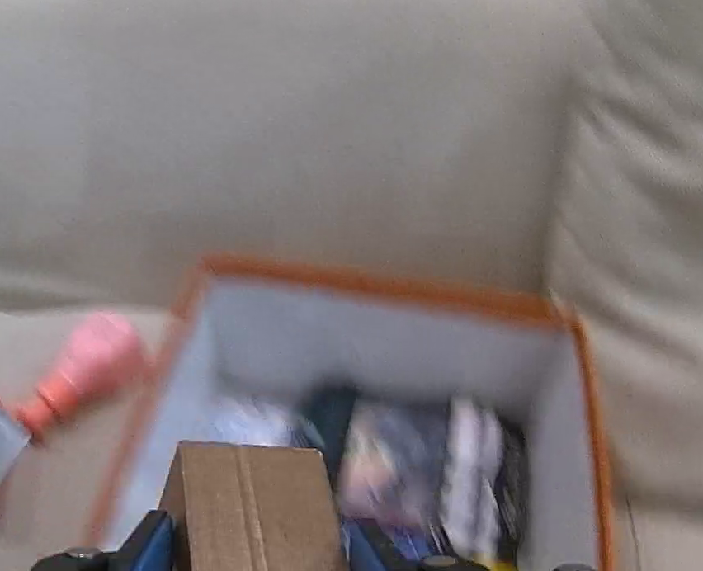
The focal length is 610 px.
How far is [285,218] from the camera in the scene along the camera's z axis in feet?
1.40

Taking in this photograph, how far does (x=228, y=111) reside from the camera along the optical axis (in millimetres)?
407

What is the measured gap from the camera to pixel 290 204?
42.3cm

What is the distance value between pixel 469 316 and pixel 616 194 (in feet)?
0.35

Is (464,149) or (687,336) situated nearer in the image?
(687,336)

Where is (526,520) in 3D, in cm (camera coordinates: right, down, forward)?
(10.3, 13.1, 32.7)

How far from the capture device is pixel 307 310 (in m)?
0.34

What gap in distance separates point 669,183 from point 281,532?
0.29m

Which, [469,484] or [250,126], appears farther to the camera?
[250,126]

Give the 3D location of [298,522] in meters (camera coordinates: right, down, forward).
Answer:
(-0.011, 0.049, 0.121)

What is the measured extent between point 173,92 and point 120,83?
1.54 inches

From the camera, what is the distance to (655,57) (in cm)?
29.1

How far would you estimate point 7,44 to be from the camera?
0.38 metres

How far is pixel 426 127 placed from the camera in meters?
0.41

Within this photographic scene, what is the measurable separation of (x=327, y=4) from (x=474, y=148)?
0.14 meters

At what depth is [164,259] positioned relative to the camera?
433mm

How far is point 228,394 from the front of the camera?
0.38 m

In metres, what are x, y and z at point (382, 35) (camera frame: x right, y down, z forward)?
(0.024, -0.174, 0.403)

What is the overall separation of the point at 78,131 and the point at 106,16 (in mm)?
87

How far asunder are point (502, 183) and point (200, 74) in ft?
0.72

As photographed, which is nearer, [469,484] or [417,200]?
[469,484]
